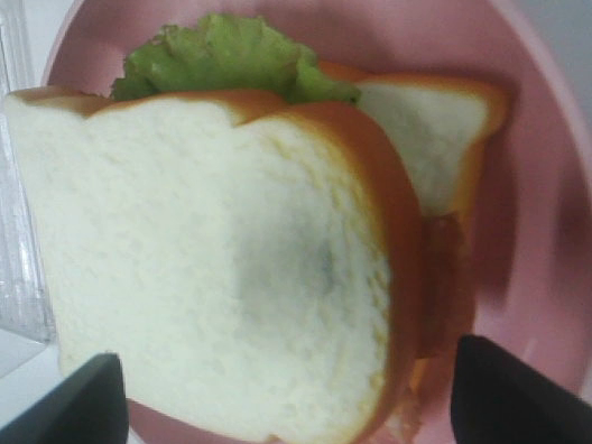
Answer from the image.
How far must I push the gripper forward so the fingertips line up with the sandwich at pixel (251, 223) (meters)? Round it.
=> The sandwich at pixel (251, 223) is 0.04m ahead.
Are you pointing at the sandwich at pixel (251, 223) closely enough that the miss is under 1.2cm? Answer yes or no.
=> No.
